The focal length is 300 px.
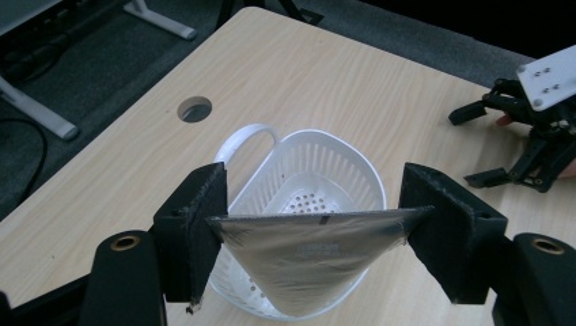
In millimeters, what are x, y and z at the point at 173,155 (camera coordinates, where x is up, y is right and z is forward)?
(10, -150, 384)

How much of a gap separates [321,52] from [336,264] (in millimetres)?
445

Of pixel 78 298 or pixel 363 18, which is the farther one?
pixel 363 18

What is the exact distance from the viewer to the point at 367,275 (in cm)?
30.4

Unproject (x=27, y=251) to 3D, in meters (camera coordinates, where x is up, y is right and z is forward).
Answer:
(-0.098, -0.287, 0.323)

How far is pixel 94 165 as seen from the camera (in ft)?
1.244

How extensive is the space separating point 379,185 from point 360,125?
176mm

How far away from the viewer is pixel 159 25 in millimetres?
1557

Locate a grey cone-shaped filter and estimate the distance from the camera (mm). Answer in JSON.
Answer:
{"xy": [309, 253], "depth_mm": 81}

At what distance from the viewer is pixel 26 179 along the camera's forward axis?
114.0 cm

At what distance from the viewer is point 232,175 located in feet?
1.210

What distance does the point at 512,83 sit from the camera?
346 millimetres

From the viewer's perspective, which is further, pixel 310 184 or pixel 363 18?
pixel 363 18

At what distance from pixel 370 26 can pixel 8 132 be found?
1.739 m

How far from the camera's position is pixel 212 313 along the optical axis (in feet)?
0.947

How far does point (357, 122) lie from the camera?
405mm

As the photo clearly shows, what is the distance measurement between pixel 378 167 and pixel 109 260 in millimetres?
342

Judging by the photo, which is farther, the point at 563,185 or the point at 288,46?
the point at 288,46
